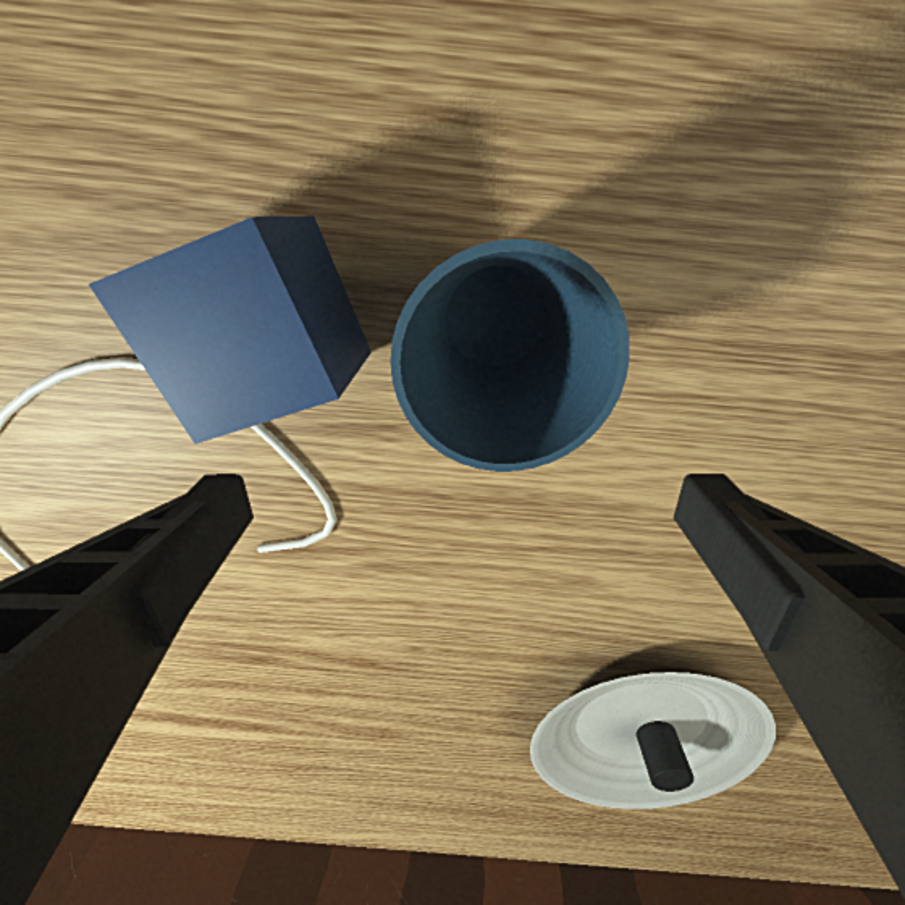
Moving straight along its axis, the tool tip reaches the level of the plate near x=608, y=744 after 121 mm.
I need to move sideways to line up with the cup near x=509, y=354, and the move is 23 mm right.
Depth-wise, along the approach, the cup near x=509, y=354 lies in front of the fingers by 123 mm.
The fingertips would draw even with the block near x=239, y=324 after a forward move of 67 mm.
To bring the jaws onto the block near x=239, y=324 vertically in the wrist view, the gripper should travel 23 mm up.
